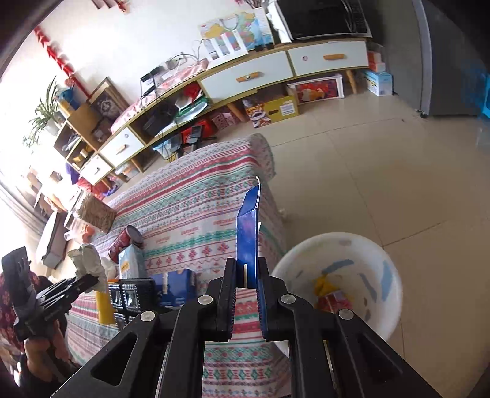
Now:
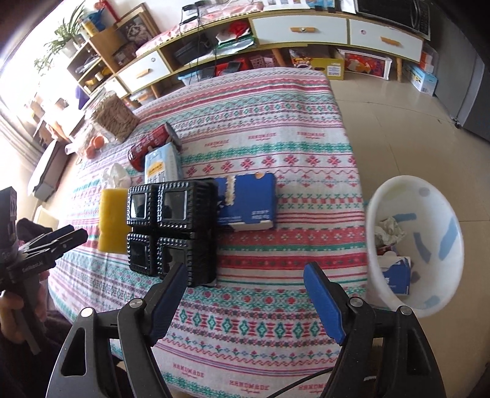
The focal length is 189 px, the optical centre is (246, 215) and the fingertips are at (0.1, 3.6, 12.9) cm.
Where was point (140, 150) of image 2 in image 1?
[114, 250]
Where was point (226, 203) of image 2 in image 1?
[163, 292]
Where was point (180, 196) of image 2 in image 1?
[132, 293]
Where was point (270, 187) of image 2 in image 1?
[185, 280]
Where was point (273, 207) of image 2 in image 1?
[190, 294]
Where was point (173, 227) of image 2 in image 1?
[133, 311]
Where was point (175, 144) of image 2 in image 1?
[136, 243]
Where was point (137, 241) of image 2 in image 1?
[119, 317]
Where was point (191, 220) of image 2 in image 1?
[140, 308]
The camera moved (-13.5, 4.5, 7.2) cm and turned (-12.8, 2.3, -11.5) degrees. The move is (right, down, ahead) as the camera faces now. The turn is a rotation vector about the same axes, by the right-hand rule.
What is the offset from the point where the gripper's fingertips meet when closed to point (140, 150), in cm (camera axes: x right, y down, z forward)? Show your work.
Same point in image 1: (114, 250)
Lens distortion: too large to triangulate
Depth by eye: about 25.5 cm
Right of the camera: about -17.0 cm
Down from the camera: about -10.4 cm
From the fingertips = (right, down, depth) - fingertips = (-17.0, -10.4, 25.5) - (0.1, 3.6, 12.9) = (-17.1, -14.0, 12.6) cm
Is that point where the fingertips would close? no
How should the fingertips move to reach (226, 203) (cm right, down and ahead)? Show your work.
Same point in image 1: (163, 292)
Lens distortion: too large to triangulate
Depth by eye: about 19.6 cm
Right of the camera = (x - centre x) * depth / focal length = (226 - 246) * 19.6 / 189 = -2.1 cm
Down from the camera = (y - centre y) * depth / focal length = (203 - 215) * 19.6 / 189 = -1.2 cm
From the fingertips = (right, down, depth) - fingertips = (-2.1, -1.2, 19.6) - (0.1, 3.6, 12.9) = (-2.2, -4.8, 6.7) cm
Is that point where the fingertips would close? no
